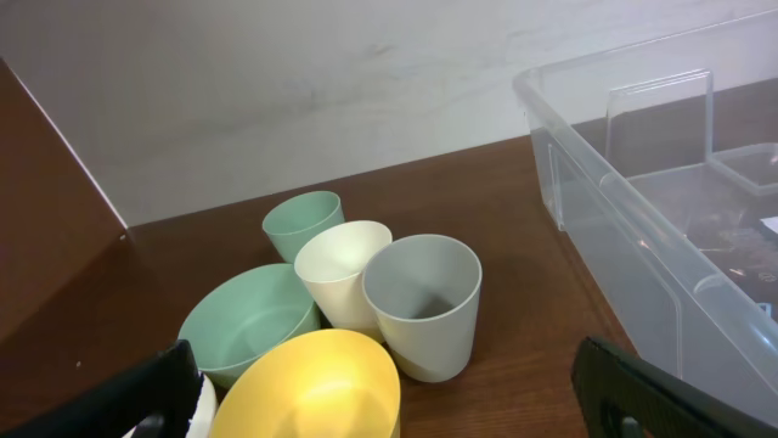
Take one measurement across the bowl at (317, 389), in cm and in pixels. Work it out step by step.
True size: about 10.9 cm
Edge pixels: (237, 383), (399, 383)
Size in the image = 399 - 237 = 162 px
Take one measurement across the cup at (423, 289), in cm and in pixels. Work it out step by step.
True size: about 9.8 cm
Edge pixels: (423, 235), (423, 381)
Size in the image = 381 - 235 = 146 px
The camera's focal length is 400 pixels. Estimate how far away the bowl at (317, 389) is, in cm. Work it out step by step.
Depth = focal length * true size / size in the image = 400 * 10.9 / 162 = 26.9 cm
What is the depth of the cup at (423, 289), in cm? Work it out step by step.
Depth = focal length * true size / size in the image = 400 * 9.8 / 146 = 26.8 cm
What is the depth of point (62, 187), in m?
0.609
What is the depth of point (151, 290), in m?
0.497
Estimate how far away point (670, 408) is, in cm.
6.5
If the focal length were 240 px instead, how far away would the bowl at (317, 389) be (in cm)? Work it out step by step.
Depth = focal length * true size / size in the image = 240 * 10.9 / 162 = 16.1 cm
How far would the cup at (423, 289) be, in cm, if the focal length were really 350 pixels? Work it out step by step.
Depth = focal length * true size / size in the image = 350 * 9.8 / 146 = 23.5 cm
